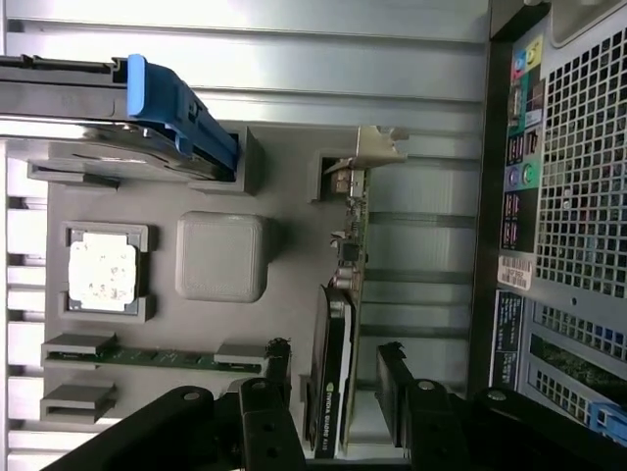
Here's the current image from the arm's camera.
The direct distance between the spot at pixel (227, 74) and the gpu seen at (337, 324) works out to 185 millimetres.
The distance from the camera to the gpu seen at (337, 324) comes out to 187 millimetres.
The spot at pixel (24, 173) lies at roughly 265 millimetres from the camera.
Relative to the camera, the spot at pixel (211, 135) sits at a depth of 166 millimetres.
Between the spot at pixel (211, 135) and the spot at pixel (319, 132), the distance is 111 millimetres.
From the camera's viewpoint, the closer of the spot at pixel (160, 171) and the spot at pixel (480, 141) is the spot at pixel (160, 171).
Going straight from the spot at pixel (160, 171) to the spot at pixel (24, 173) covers 145 millimetres.
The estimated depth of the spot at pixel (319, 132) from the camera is 261 millimetres.
